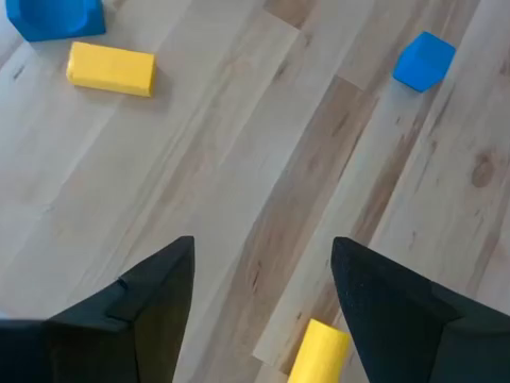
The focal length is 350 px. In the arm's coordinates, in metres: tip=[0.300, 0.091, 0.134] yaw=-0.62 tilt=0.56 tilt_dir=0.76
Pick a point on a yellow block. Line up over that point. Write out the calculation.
Yellow block: at (318, 352)
Going straight down, the gripper lands at: (228, 259)
Gap right in the picture ≈ 0.058 m
Gap up in the picture ≈ -0.062 m
Picture right, in the arm's axes = (cos(yaw), sin(yaw)) = (cos(-0.62), sin(-0.62)) = (0.814, -0.581)
Picture up, in the arm's axes = (-sin(yaw), cos(yaw)) = (0.581, 0.814)
Move = gap right × picture right + gap up × picture up = 0.058 × (0.814, -0.581) + (-0.062) × (0.581, 0.814) = (0.011, -0.084) m
Target = tip + move = (0.300, 0.091) + (0.011, -0.084) = (0.311, 0.007) m
Length of the move = √(0.011² + (-0.084)²) = 0.085 m
Lined up to begin with (within 0.02 m)? 0.085 ≥ 0.02, so no
